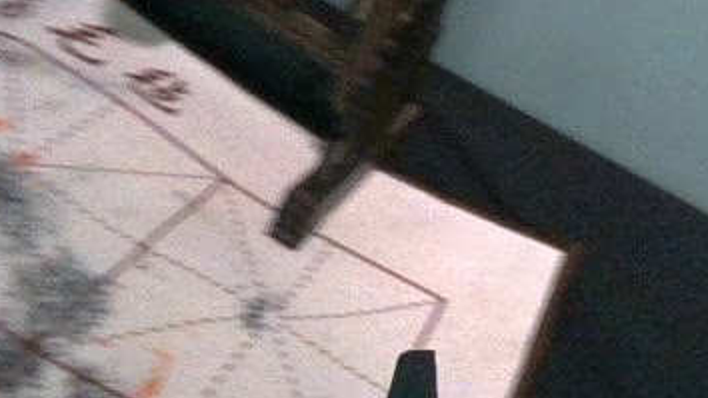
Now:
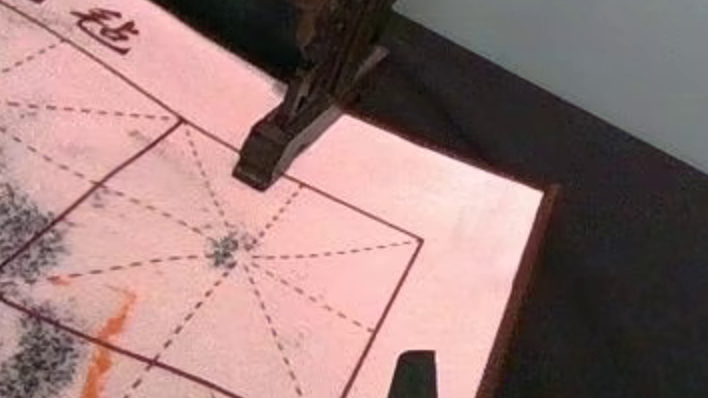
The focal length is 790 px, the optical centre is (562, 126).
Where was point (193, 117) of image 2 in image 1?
[234, 176]
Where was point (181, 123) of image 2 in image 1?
[222, 182]
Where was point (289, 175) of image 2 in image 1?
[321, 234]
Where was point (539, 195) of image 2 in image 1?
[559, 254]
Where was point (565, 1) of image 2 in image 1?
[595, 56]
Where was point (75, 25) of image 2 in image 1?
[129, 86]
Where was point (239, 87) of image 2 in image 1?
[278, 146]
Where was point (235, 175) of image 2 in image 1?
[269, 234]
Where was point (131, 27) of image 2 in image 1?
[180, 87]
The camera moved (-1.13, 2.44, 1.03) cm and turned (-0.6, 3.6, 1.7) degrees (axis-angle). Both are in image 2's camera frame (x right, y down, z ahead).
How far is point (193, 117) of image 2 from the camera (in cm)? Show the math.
In image 1: (234, 176)
Lens distortion: small
Without the rotation = (234, 176) rotated by (0.6, -3.6, -1.7) degrees = (176, 180)
Disparity in y = 180 - 117 = 63 px
Pixels from centre = 180 - 126 = 54 px
Depth = (focal length * move down - pixels from centre * move ahead) / disparity = (790 * 2.44 - 54 * 1.03) / 63 = (1927.6 - 55.62) / 63 = 1871.98 / 63 = 29.7 cm
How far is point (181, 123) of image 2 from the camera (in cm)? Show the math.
In image 1: (222, 182)
Lens distortion: small
Without the rotation = (222, 182) rotated by (0.6, -3.6, -1.7) degrees = (164, 186)
Disparity in y = 186 - 123 = 63 px
Pixels from centre = 186 - 126 = 60 px
Depth = (focal length * move down - pixels from centre * move ahead) / disparity = (790 * 2.44 - 60 * 1.03) / 63 = (1927.6 - 61.8) / 63 = 1865.8 / 63 = 29.6 cm
